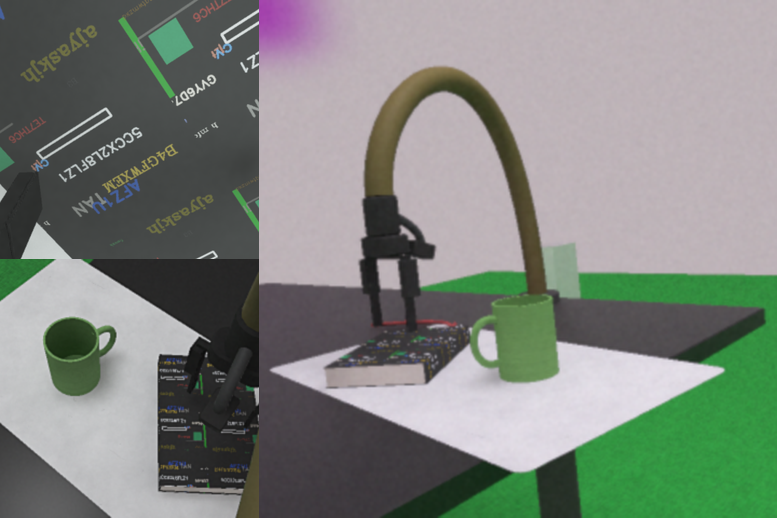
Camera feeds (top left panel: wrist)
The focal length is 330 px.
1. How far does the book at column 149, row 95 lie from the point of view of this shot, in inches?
Depth: 4.9 inches.
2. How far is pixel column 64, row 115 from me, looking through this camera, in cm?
12.8 centimeters, roughly.
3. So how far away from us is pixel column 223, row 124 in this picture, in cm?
The depth is 12.7 centimeters.
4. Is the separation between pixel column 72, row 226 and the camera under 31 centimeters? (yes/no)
Yes.
